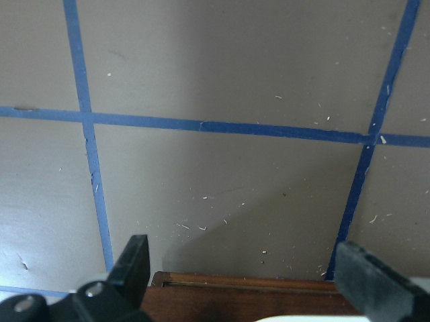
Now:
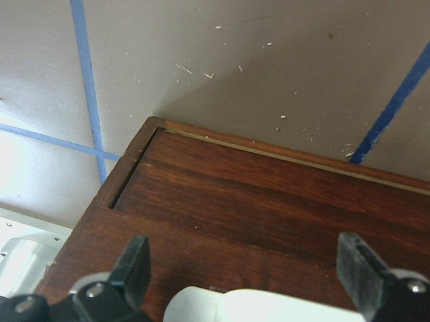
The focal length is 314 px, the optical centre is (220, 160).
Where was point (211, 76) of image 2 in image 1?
[204, 228]
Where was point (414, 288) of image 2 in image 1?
on the gripper
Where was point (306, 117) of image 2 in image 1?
[281, 249]
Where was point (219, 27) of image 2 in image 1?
[205, 197]
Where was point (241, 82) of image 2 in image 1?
[227, 231]
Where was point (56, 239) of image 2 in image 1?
out of view
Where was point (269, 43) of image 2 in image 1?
[242, 204]
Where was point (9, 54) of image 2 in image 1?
[41, 232]
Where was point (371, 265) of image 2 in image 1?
on the gripper
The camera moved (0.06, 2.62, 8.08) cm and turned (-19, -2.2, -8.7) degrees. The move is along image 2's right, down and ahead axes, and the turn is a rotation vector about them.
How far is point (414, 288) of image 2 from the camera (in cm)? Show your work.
Match in image 1: it moves with the camera, so can't triangulate
Depth ~ 9.3 cm
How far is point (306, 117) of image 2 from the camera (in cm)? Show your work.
Match in image 1: (281, 249)
Lens distortion: small
Corrected for the turn = (281, 249) rotated by (19, 2.2, 8.7) degrees = (285, 152)
Shift in y = 152 - 117 = 35 px
Pixels from centre = 152 - 160 = -8 px
Depth = (focal length * move down - pixels from centre * move ahead) / shift = (314 * 2.62 - (-8) * 8.08) / 35 = (822.68 - (-64.64)) / 35 = 887.32 / 35 = 25.4 cm
